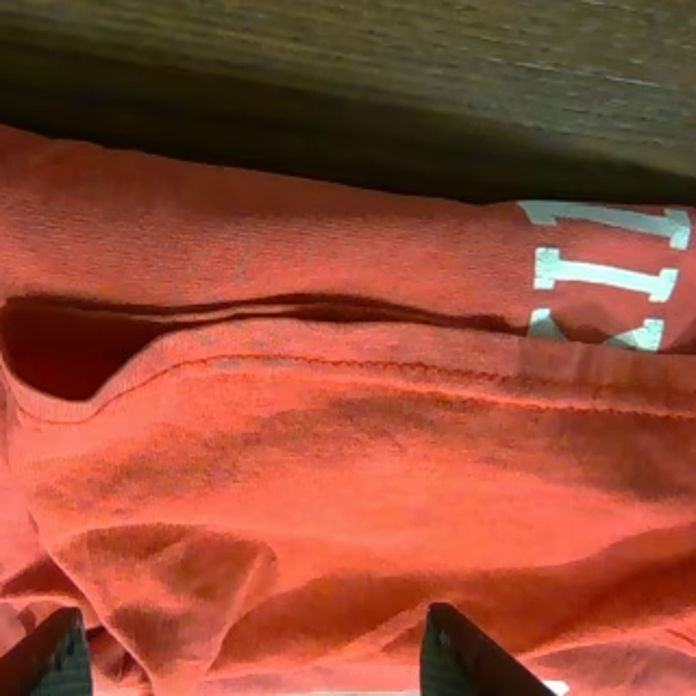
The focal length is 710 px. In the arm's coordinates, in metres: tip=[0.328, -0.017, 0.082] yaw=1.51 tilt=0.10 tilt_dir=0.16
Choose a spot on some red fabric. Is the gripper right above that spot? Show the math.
Red fabric: pixel (251, 416)
Spot straight below the gripper: (253, 412)
Offset right in the image ≈ -0.001 m
Offset up in the image ≈ -0.001 m
Image right, in the arm's axes = (cos(yaw), sin(yaw)) = (cos(1.51), sin(1.51)) = (0.061, 0.998)
Image up, in the arm's axes = (-sin(yaw), cos(yaw)) = (-0.998, 0.061)
Move = offset right × image right + offset up × image up = -0.001 × (0.061, 0.998) + (-0.001) × (-0.998, 0.061) = (0.001, -0.001) m
Target = tip + move = (0.328, -0.017) + (0.001, -0.001) = (0.329, -0.018) m
Length of the move = √(0.001² + (-0.001)²) = 0.001 m
Lined up (within 0.02 m)? 0.001 < 0.02, so yes
